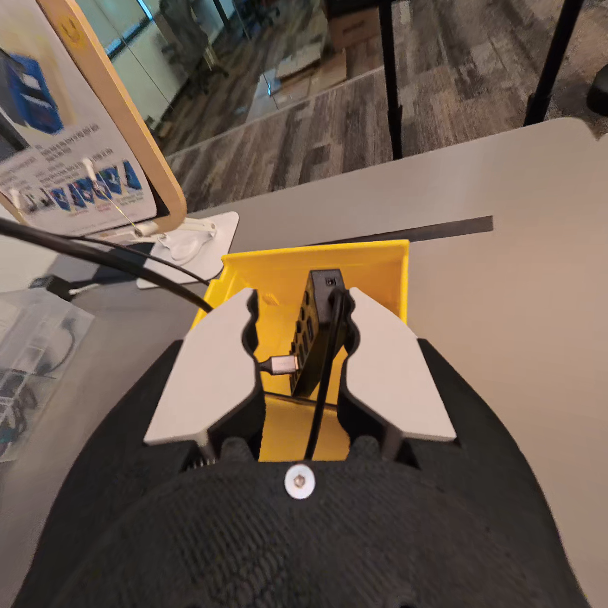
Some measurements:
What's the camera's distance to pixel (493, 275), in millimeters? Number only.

281

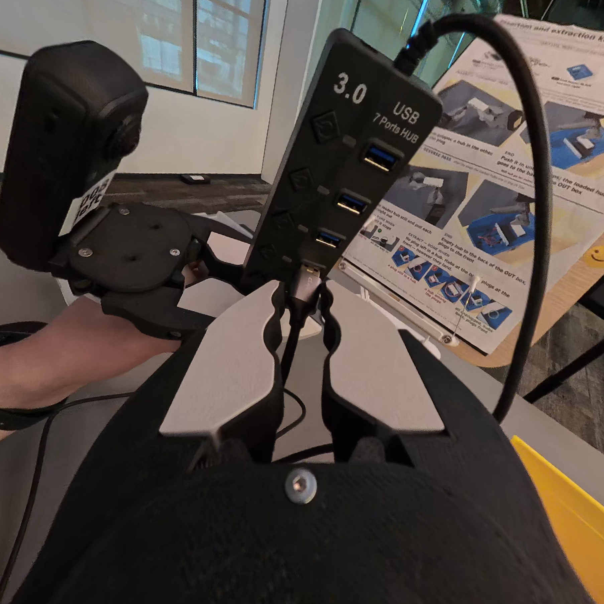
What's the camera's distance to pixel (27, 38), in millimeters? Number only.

1711

